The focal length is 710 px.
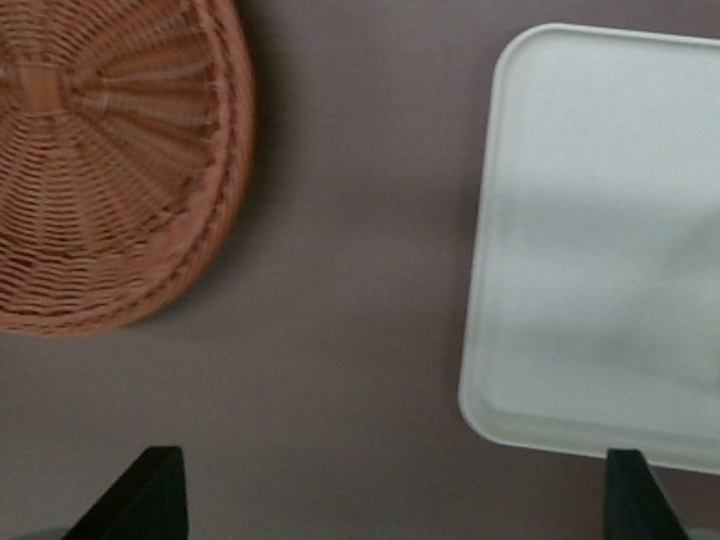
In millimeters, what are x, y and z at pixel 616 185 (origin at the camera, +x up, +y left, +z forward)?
(50, -152, 404)

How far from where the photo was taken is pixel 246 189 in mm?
461

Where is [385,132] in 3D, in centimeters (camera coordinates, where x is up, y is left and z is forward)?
(8.4, -1.6, 42.9)

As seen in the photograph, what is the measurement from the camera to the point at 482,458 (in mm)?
481

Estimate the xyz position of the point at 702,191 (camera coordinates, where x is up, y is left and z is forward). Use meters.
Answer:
(0.046, -0.201, 0.393)

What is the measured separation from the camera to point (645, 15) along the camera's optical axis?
37.2cm

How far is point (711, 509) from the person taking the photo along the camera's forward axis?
1.485ft

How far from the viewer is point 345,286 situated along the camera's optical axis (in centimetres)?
46.6

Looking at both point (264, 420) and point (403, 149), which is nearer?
point (403, 149)

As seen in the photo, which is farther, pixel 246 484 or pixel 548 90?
pixel 246 484

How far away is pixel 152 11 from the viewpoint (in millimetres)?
426

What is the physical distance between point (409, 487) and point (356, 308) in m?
0.135

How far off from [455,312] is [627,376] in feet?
0.384

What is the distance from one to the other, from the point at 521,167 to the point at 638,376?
0.504 feet

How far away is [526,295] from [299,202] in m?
0.154

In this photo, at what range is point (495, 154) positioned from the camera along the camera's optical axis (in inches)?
16.33

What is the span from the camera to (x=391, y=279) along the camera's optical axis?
1.500ft

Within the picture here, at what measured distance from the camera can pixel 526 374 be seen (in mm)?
454

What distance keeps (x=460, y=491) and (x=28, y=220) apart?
33.9 centimetres

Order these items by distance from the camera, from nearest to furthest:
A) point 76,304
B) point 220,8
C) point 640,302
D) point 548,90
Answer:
point 220,8 → point 548,90 → point 640,302 → point 76,304

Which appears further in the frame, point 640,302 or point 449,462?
point 449,462

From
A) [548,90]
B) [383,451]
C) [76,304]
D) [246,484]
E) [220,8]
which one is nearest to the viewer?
[220,8]

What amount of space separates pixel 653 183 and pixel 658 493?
0.314 metres
